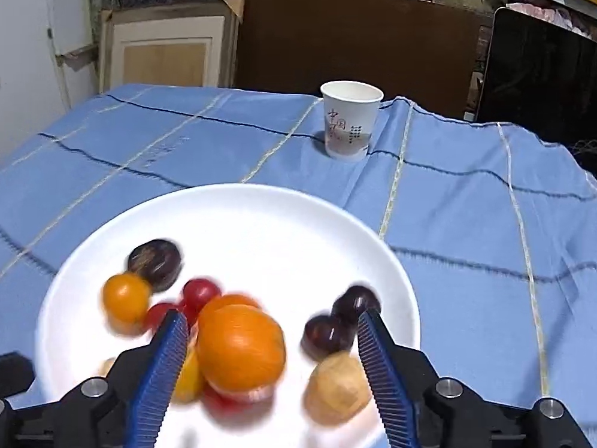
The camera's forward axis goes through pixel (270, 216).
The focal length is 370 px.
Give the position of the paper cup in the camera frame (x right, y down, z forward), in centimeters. (8.3, -13.2, 38.3)
